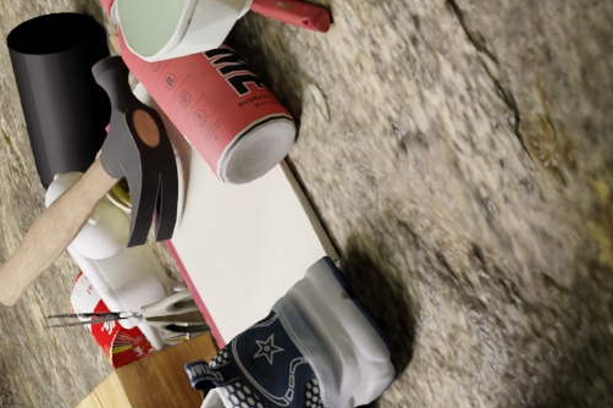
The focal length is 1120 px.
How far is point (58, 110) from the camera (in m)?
1.056
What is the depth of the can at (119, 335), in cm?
115.9
